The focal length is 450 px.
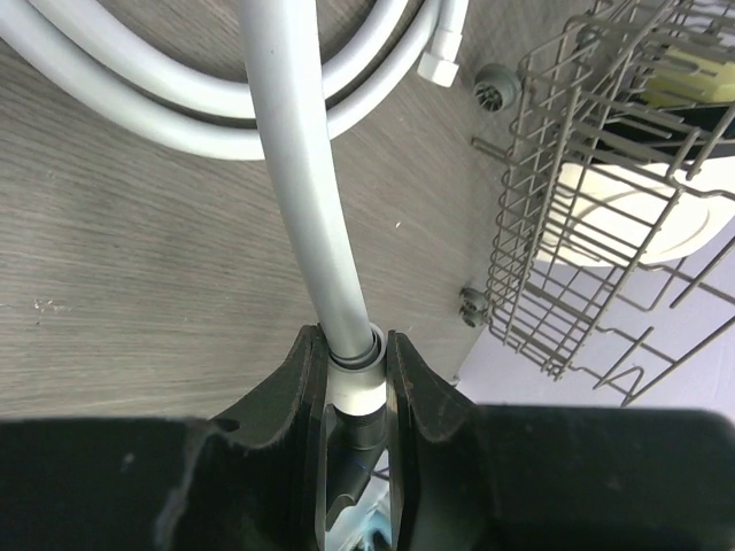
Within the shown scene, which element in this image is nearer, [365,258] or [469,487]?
[469,487]

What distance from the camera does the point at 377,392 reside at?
0.145m

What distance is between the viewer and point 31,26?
125mm

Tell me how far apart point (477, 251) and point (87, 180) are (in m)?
0.472

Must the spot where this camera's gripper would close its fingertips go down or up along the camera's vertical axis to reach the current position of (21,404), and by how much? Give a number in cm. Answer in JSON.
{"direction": "down", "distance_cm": 3.8}

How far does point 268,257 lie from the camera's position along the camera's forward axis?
27.3cm

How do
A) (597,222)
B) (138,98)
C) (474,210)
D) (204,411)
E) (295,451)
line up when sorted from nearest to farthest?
(295,451), (138,98), (204,411), (474,210), (597,222)

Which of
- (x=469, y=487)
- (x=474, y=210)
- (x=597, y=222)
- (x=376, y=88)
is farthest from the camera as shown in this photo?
(x=597, y=222)

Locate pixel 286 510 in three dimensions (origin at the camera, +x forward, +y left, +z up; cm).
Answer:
(6.9, 1.3, -3.6)

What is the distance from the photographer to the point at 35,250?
0.554 ft

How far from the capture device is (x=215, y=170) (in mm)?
212

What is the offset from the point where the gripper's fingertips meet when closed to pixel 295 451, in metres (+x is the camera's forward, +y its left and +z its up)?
(-0.073, 0.009, -0.011)

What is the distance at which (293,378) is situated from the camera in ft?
0.313

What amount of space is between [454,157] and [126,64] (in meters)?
0.294

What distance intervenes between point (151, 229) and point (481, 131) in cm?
30.7

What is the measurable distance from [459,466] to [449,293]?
0.532 m

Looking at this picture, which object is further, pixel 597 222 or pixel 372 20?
pixel 597 222

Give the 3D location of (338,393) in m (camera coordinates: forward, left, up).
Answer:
(0.143, 0.010, -0.037)

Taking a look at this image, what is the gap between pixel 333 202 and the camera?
9.9cm

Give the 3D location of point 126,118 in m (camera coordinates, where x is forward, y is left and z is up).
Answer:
(0.157, 0.085, 0.056)

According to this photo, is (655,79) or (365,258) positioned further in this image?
(655,79)

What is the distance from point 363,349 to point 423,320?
42.5 centimetres

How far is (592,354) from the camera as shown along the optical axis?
0.794 metres

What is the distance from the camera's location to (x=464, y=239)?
1.689 feet

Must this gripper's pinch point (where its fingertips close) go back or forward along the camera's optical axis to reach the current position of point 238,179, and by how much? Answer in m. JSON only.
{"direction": "forward", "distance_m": 0.075}

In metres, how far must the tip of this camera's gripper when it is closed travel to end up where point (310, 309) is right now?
0.195

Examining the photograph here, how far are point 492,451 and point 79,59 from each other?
16.2 cm
